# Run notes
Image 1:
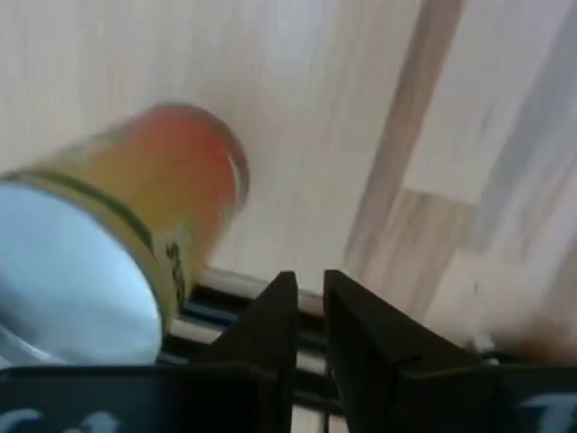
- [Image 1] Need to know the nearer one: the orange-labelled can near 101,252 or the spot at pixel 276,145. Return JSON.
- {"estimate": "orange-labelled can near 101,252"}
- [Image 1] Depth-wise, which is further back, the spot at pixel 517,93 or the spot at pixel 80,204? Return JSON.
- {"estimate": "spot at pixel 517,93"}
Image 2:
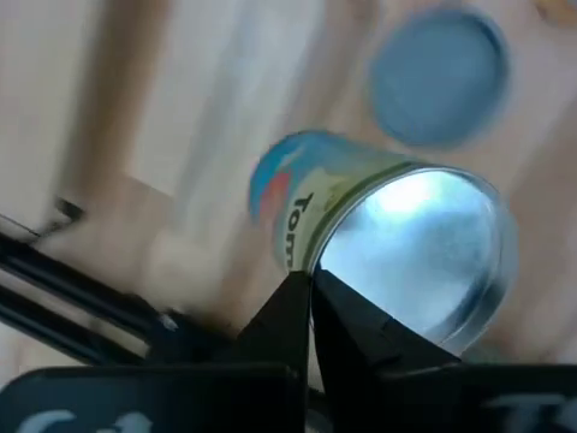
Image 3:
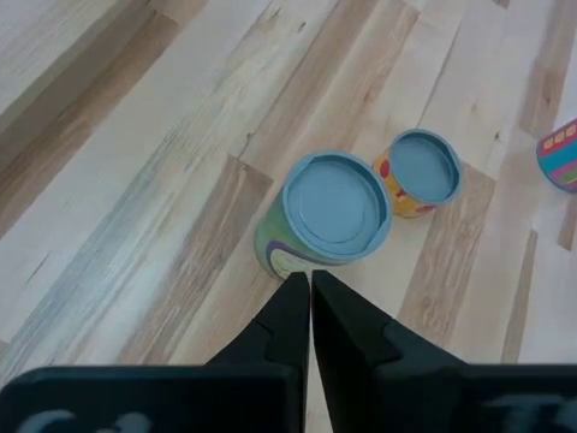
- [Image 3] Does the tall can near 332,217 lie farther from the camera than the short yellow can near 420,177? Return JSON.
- {"estimate": false}
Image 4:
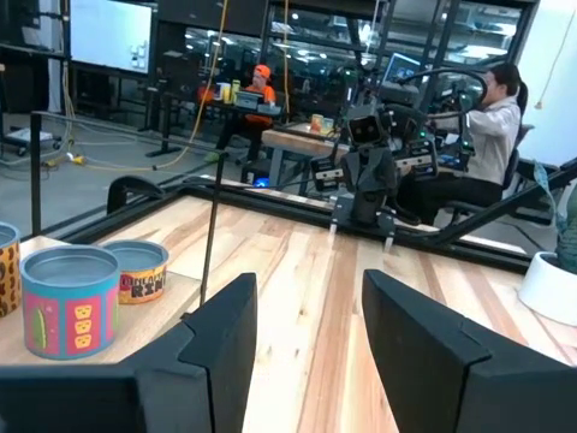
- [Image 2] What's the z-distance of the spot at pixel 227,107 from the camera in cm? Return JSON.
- {"estimate_cm": 28}
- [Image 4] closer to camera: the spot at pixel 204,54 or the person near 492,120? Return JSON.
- {"estimate": "person near 492,120"}
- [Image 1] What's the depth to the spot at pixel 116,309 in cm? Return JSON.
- {"estimate_cm": 10}
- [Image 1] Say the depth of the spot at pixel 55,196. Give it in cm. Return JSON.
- {"estimate_cm": 9}
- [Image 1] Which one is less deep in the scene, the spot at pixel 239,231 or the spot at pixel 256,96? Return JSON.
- {"estimate": "spot at pixel 256,96"}
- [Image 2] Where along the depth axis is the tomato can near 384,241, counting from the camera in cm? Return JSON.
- {"estimate_cm": 13}
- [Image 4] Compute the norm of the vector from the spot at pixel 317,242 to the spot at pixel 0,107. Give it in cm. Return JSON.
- {"estimate_cm": 389}
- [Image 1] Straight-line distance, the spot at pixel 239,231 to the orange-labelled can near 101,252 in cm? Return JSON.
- {"estimate_cm": 11}
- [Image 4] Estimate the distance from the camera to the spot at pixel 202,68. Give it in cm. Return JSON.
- {"estimate_cm": 357}
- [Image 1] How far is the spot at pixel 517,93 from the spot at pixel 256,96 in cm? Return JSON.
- {"estimate_cm": 13}
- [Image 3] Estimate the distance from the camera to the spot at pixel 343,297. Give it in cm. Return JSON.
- {"estimate_cm": 9}
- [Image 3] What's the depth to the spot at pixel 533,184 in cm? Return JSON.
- {"estimate_cm": 38}
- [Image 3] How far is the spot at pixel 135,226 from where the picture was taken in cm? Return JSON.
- {"estimate_cm": 27}
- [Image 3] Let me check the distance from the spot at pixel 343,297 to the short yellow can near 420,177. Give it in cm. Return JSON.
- {"estimate_cm": 25}
